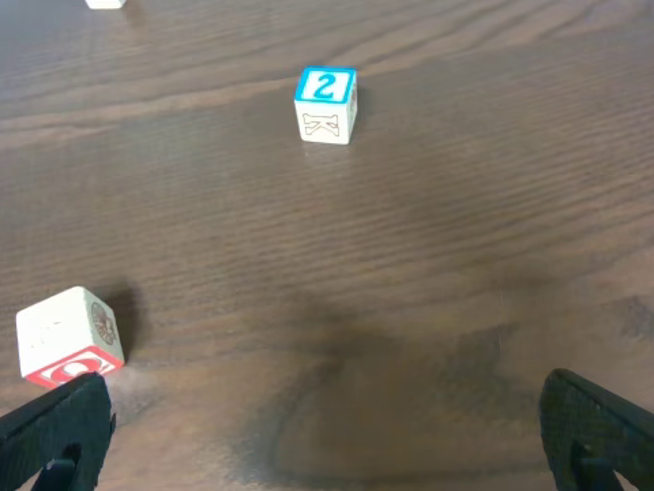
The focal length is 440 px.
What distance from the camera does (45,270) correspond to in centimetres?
23.1

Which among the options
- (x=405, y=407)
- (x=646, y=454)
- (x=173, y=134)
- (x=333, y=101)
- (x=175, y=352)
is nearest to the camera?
(x=646, y=454)

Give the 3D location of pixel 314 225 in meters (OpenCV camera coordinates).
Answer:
(-0.007, -0.010, 0.230)

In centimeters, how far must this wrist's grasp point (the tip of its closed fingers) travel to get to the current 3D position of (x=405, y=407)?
9.7

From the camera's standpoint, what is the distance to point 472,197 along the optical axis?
230mm

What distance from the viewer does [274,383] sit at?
19.0cm

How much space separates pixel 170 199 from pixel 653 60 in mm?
300

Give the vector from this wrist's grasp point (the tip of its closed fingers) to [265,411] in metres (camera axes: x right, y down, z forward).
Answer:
(-0.024, 0.035, 0.089)

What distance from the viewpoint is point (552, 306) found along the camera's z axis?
197mm

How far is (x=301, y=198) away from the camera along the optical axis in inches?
9.43

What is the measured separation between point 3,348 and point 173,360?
0.088 meters

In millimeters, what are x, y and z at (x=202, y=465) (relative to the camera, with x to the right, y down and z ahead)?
(-50, 88, 176)

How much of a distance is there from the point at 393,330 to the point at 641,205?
140mm

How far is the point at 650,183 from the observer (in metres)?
0.225

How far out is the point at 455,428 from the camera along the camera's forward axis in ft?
0.573

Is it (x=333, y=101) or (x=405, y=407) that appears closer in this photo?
(x=405, y=407)

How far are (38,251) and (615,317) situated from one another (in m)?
0.287

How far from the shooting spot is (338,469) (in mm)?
171

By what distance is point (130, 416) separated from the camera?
188 mm

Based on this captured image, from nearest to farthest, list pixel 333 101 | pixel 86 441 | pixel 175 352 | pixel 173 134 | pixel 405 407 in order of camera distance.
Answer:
pixel 86 441
pixel 405 407
pixel 175 352
pixel 333 101
pixel 173 134

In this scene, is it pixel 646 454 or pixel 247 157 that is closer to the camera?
pixel 646 454

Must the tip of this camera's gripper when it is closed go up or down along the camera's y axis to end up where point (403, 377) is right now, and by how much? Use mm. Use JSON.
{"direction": "down", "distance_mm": 21}

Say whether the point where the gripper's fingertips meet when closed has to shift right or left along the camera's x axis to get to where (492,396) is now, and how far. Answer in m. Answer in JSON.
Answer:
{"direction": "right", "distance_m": 0.069}

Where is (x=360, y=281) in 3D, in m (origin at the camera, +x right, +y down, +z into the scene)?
(0.016, 0.017, 0.211)

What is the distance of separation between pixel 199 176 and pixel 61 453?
191mm

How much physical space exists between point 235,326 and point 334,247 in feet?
0.202

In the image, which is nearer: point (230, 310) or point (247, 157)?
point (230, 310)
